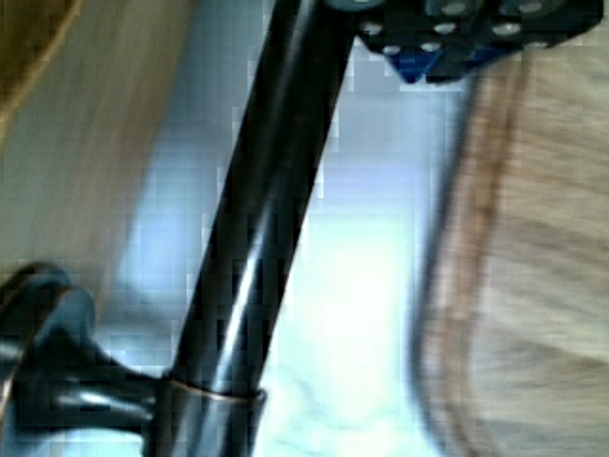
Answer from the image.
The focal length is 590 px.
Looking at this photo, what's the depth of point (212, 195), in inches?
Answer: 9 in
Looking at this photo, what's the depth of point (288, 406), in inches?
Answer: 9 in
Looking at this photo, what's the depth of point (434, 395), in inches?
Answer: 8 in
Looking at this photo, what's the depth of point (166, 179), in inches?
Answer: 9 in
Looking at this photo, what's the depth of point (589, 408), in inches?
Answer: 8 in
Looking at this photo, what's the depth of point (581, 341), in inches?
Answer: 8 in
